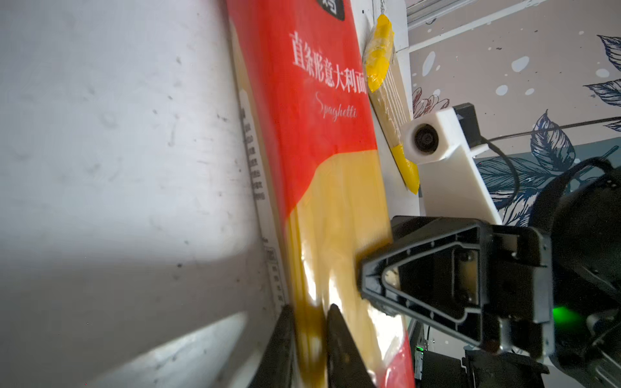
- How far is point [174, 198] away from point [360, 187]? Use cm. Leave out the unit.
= 8.7
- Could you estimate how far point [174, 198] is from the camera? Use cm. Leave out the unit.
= 6.9
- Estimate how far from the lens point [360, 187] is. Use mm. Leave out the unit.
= 119
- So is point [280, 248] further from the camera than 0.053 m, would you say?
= yep
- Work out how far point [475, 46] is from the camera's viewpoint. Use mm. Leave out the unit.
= 577
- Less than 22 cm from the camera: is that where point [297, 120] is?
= yep
